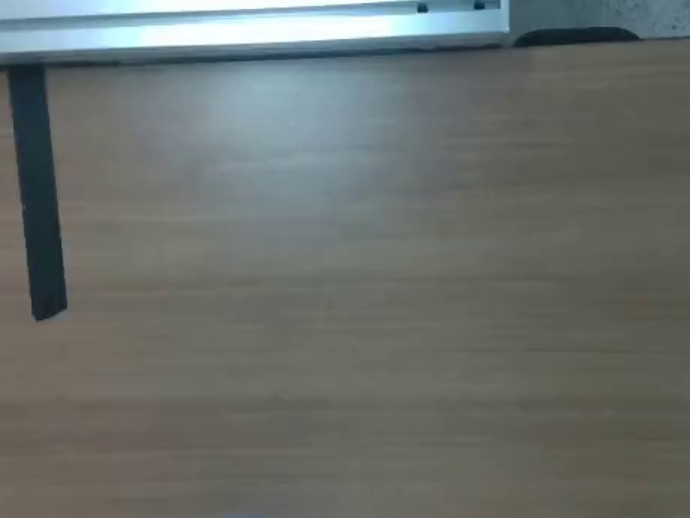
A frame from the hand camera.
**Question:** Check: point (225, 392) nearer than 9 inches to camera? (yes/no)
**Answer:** No.

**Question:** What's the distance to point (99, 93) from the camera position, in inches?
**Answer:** The camera is 22.4 inches from point (99, 93).

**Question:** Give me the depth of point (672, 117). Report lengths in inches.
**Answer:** Approximately 21.0 inches.

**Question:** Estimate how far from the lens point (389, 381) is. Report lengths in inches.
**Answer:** Roughly 22.5 inches from the viewpoint.

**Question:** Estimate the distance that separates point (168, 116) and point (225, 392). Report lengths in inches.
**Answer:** 7.0 inches

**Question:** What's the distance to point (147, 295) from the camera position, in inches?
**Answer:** About 22.9 inches from the camera.

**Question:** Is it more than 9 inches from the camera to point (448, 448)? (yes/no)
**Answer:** Yes.

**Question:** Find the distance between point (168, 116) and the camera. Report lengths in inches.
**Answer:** I'd say 22.3 inches.

